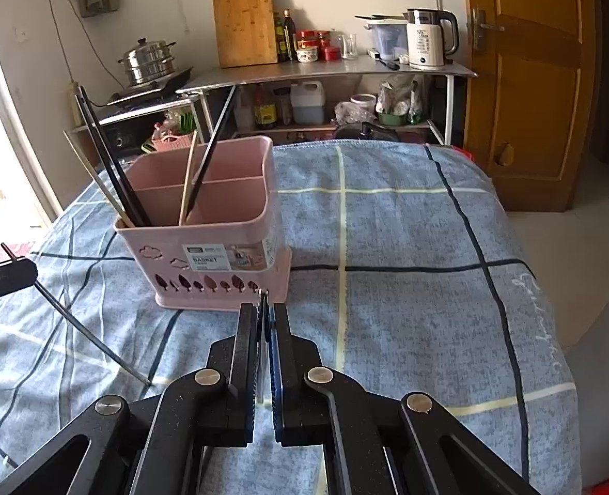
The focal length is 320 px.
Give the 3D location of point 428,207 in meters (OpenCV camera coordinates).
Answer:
(0.169, -0.052, 0.404)

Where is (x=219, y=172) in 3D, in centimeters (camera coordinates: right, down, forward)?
(-8.5, -7.6, 30.7)

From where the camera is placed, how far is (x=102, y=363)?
26.2cm

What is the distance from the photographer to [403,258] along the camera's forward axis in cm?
33.9

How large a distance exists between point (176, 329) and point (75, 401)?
136 millimetres

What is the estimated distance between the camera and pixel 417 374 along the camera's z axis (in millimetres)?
238

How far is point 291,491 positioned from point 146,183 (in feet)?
1.041

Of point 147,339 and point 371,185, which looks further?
point 371,185

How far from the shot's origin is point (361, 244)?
36.3 centimetres

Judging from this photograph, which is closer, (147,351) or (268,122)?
(147,351)

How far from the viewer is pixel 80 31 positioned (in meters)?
1.063

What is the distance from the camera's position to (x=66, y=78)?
1.074 metres

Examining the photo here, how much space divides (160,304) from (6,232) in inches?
111.55

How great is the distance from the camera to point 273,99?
1.448 m

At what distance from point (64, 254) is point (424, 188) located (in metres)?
0.568

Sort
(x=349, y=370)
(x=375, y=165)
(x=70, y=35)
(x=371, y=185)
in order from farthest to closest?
(x=70, y=35) → (x=375, y=165) → (x=371, y=185) → (x=349, y=370)

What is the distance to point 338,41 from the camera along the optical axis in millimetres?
1311

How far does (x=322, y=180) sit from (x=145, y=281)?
0.961 ft

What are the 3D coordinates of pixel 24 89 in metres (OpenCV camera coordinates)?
(-1.213, -0.705, 0.857)

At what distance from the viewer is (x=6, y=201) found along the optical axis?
231.7 centimetres

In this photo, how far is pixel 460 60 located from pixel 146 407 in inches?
58.38

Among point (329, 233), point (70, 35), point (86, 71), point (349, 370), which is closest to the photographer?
point (349, 370)

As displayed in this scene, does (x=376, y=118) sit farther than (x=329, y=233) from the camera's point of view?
Yes
